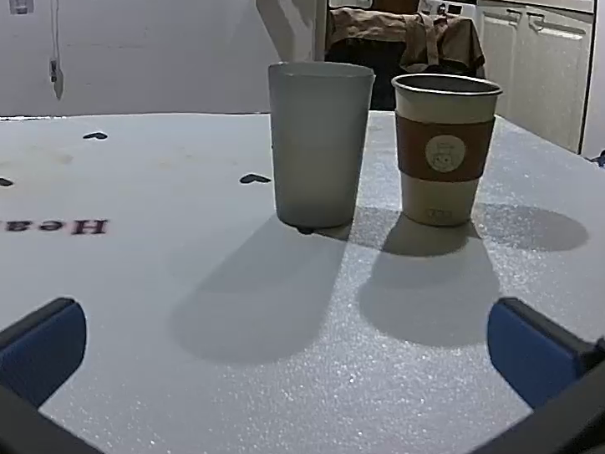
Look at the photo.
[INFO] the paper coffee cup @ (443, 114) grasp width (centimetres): 6.8
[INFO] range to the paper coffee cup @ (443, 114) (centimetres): 43.0
